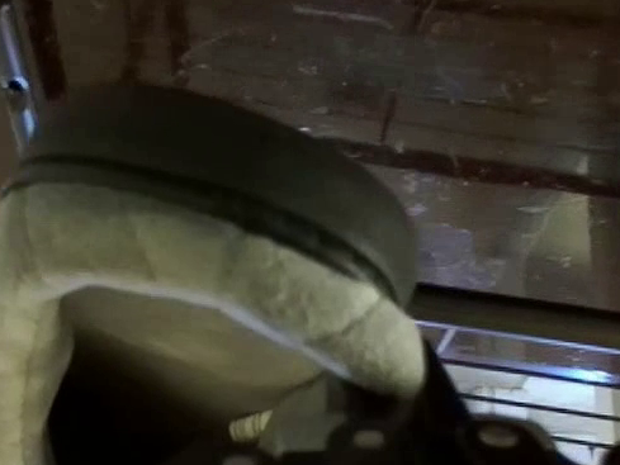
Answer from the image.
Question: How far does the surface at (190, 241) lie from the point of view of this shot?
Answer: Relative to the camera, the surface at (190, 241) sits at a depth of 13.1 cm.

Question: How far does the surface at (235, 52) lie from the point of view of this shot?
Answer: Relative to the camera, the surface at (235, 52) sits at a depth of 44.0 cm.

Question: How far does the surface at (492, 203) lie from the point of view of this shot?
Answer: Relative to the camera, the surface at (492, 203) sits at a depth of 51.6 cm.

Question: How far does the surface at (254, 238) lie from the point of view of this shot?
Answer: Relative to the camera, the surface at (254, 238) sits at a depth of 13.2 cm.

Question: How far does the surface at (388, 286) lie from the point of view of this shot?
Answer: Relative to the camera, the surface at (388, 286) sits at a depth of 14.4 cm.

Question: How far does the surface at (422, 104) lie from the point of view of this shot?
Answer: Relative to the camera, the surface at (422, 104) sits at a depth of 45.6 cm.

